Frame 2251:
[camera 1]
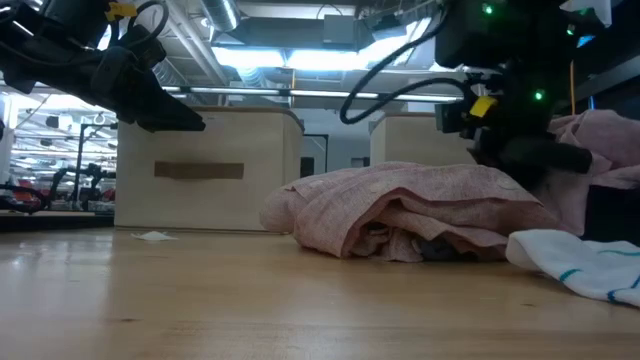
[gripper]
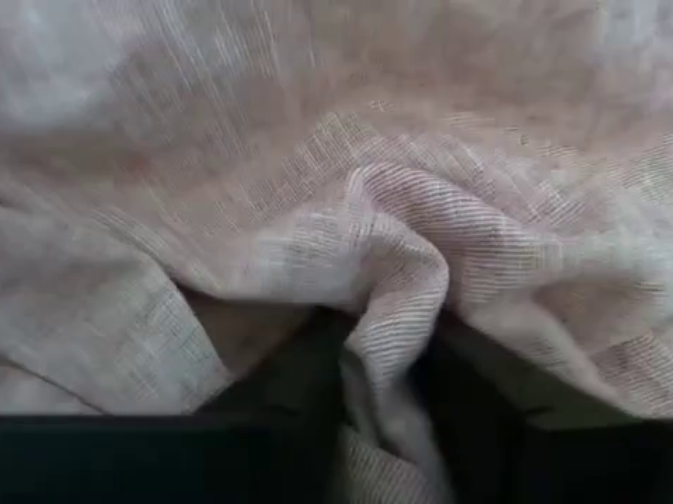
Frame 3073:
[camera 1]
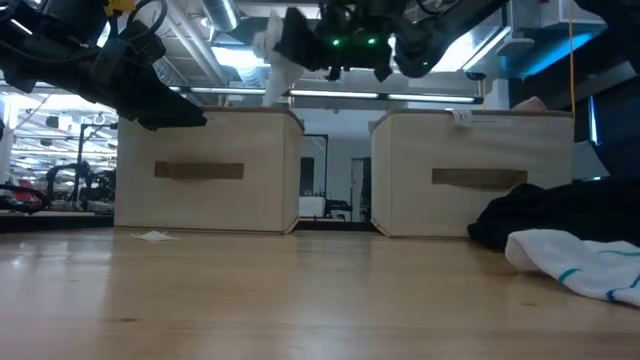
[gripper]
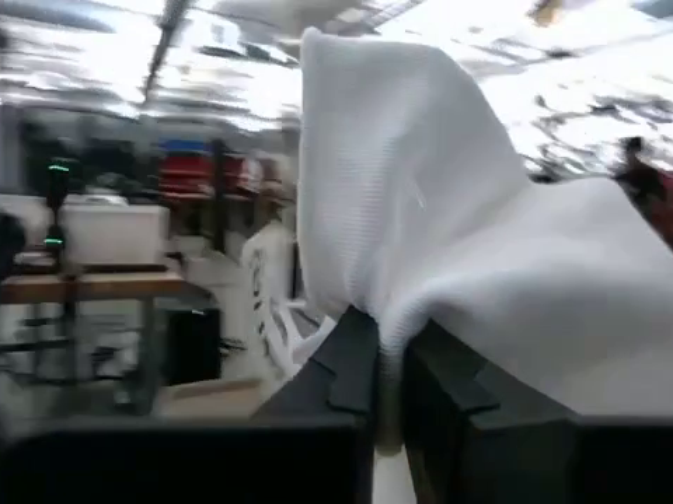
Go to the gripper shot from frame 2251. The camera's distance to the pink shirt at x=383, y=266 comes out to 94 mm.
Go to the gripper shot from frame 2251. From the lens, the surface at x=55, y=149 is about 100 mm away.
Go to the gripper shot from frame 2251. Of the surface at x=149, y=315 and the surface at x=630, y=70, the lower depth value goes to the surface at x=149, y=315.
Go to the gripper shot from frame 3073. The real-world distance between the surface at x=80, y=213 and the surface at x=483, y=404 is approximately 1818 mm.
